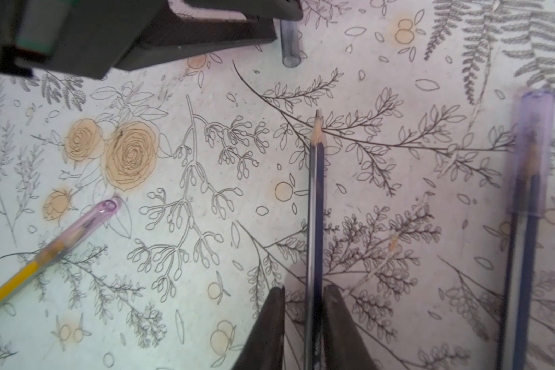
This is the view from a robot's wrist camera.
To be level with the dark pencil at (316, 179), the gripper must still advance 31 mm.
The yellow pencil at (90, 222) is positioned to the gripper's left.
Along where the gripper points, the separation between its tips and the yellow pencil at (90, 222) is 35 mm.
Measured left/right from the fingertips, the dark pencil at (316, 179) sits 6 mm right.
In the gripper's frame, the yellow pencil at (90, 222) sits relative to its pointing line, up or down, at 10 mm up.
